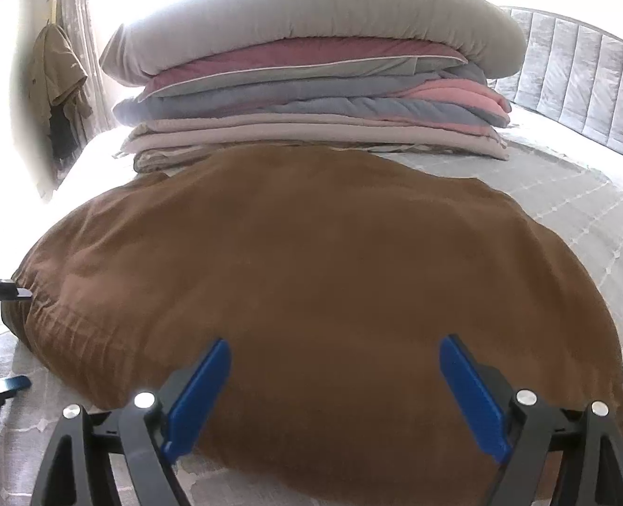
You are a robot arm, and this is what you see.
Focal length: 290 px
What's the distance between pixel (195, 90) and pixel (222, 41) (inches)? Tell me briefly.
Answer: Around 5.0 inches, point to point.
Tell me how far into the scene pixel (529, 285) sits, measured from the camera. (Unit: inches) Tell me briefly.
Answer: 7.8 inches, roughly.
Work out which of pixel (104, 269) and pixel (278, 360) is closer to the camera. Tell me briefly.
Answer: Pretty sure it's pixel (278, 360).
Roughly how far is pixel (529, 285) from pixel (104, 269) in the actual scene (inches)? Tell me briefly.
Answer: Just about 16.2 inches.
